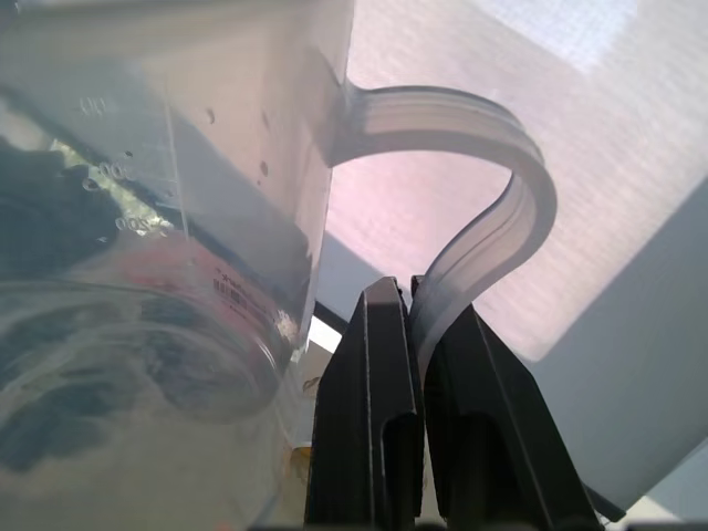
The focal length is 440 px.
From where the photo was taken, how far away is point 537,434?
6.1cm

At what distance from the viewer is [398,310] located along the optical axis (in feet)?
0.246

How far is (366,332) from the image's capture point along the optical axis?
0.071 m

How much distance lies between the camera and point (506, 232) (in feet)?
0.213

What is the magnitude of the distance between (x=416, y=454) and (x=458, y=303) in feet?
0.082

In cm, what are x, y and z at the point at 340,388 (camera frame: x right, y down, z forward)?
(-0.1, 1.8, 6.4)

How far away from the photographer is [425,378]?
74 mm

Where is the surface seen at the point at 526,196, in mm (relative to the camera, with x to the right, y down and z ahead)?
(26, -10, 64)

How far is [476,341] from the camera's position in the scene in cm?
7.2

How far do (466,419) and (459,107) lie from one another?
0.155 ft

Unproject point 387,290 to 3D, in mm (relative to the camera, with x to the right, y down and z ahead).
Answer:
(7, 4, 80)

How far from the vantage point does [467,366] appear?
2.70 inches

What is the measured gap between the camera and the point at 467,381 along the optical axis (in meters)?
0.067

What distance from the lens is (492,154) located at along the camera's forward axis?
0.221 ft
